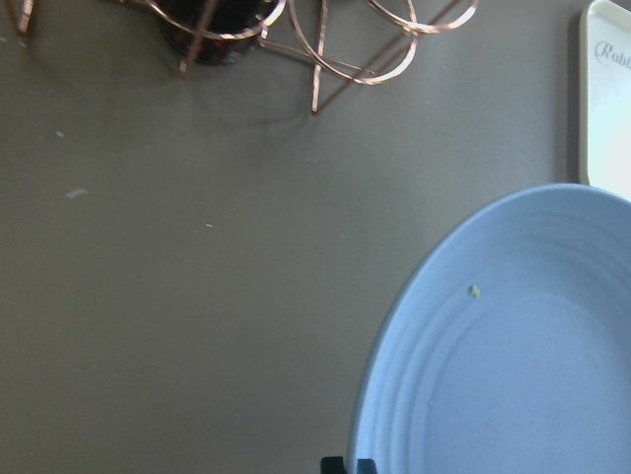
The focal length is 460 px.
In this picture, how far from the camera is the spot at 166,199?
approx. 27.6 centimeters
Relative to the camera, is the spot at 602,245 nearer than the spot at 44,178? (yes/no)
yes
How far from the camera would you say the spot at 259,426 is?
approx. 28.1 centimeters
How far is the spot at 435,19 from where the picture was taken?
approx. 36.7 centimeters
